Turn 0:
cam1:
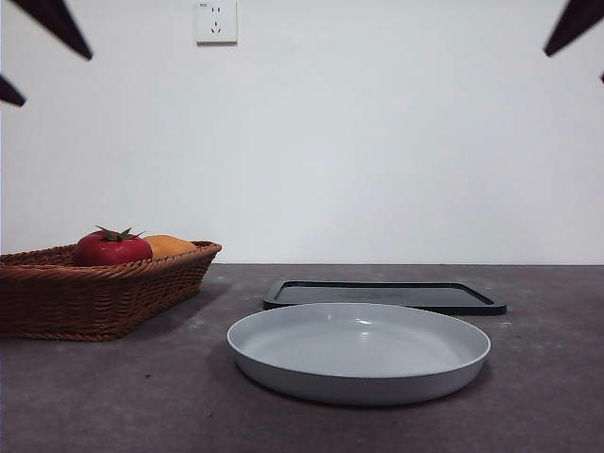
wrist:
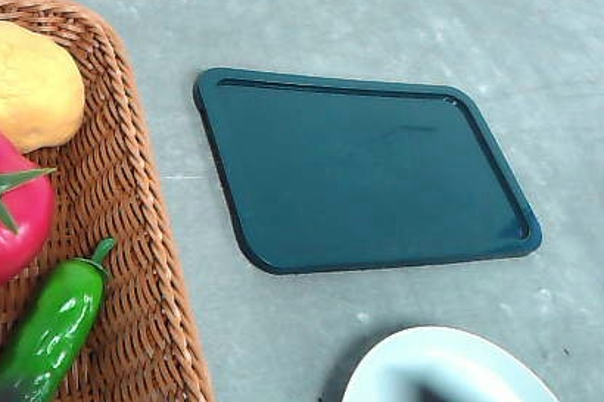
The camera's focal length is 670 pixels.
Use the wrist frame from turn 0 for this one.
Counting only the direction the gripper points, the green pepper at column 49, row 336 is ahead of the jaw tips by 16cm.
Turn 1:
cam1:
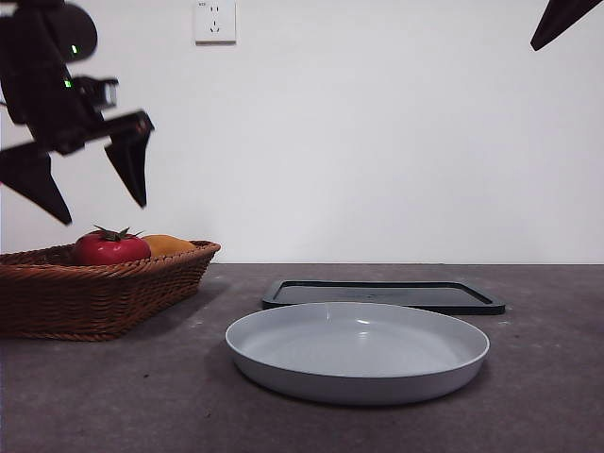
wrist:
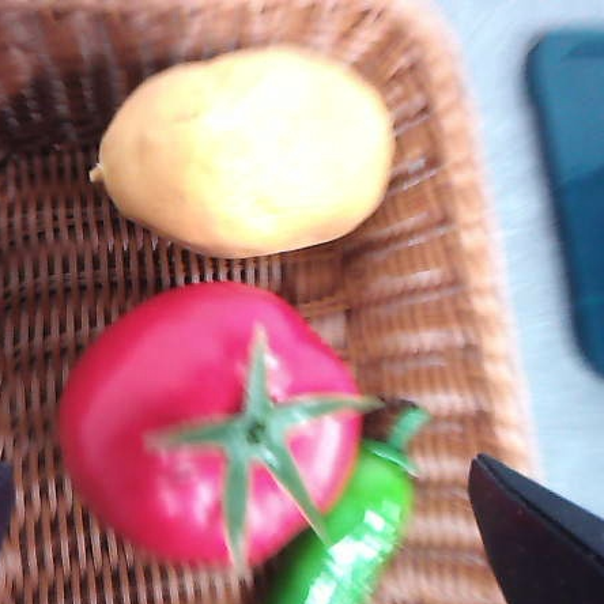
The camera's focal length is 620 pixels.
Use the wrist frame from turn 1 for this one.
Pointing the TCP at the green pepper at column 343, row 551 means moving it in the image down.
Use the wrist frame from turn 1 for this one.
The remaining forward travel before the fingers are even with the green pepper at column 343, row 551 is 5cm.
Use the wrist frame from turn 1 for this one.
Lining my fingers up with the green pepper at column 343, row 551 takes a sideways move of 3cm right.
